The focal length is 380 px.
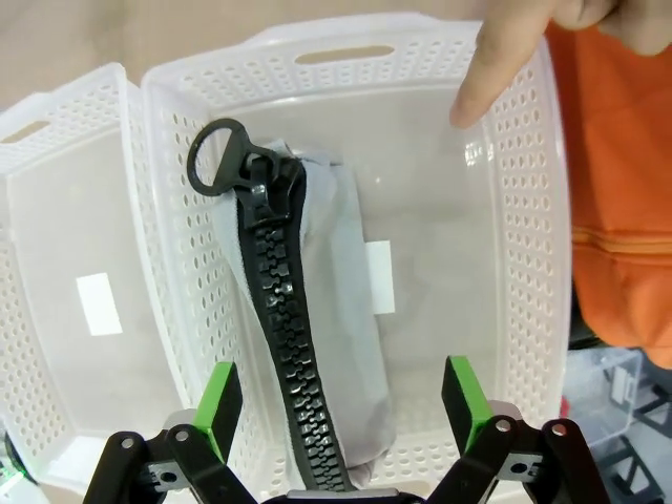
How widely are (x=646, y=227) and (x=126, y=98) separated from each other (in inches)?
12.48

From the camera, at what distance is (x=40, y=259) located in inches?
10.26

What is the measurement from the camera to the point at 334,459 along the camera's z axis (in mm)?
178

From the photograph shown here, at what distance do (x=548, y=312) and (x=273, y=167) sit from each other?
0.564 ft

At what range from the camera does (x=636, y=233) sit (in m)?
0.20

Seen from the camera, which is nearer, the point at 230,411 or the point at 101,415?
the point at 230,411

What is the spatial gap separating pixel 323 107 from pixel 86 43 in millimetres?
214

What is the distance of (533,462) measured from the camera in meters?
0.08

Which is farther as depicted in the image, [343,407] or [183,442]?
[343,407]

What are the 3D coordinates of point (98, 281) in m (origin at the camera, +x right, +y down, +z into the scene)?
(-0.190, 0.019, 0.261)

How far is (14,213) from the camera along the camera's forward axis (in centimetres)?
25.5

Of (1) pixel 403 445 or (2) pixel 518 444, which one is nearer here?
(2) pixel 518 444

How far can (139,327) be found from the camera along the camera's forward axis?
0.27 m

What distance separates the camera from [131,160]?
0.17m

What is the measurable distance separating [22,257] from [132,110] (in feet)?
0.69

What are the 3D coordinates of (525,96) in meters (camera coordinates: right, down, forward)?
(0.107, -0.092, 0.185)

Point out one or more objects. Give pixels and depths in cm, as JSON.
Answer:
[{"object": "grey pouch", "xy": [347, 274], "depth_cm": 25.2}]

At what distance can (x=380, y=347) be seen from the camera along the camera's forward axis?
0.862 ft
